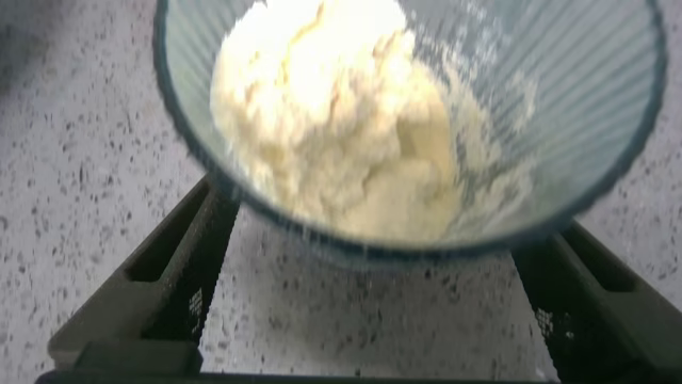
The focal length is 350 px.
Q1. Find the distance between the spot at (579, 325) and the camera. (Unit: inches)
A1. 3.1 inches

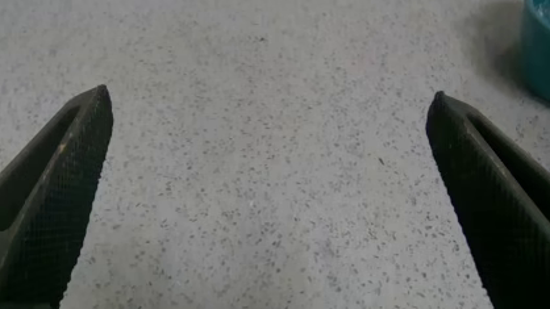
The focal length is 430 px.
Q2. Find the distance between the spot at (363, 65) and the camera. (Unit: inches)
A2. 17.2 inches

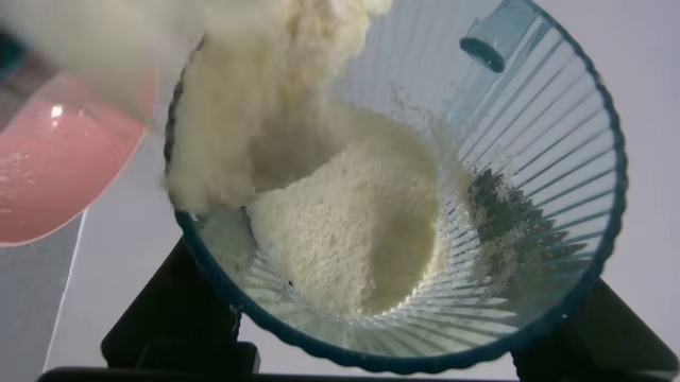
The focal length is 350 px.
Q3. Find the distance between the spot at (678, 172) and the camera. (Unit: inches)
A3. 21.1 inches

